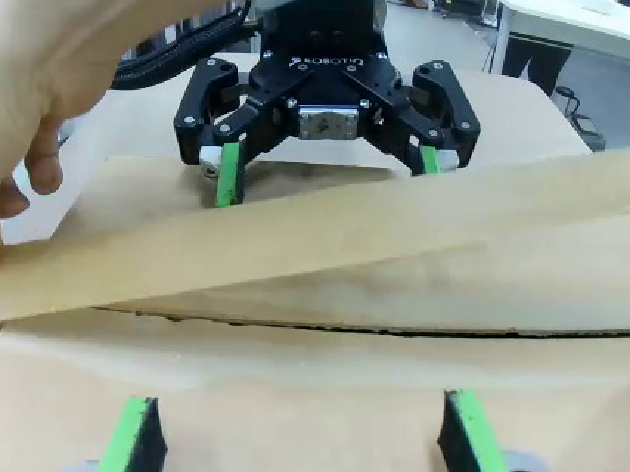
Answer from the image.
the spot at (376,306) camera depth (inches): 8.3
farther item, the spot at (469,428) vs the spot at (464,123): spot at (464,123)
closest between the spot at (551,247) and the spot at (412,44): spot at (551,247)
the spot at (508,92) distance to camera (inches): 27.6
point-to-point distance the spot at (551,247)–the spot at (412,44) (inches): 127.2
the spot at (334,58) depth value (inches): 11.1
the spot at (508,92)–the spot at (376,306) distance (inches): 23.5
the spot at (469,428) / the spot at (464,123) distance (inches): 6.6
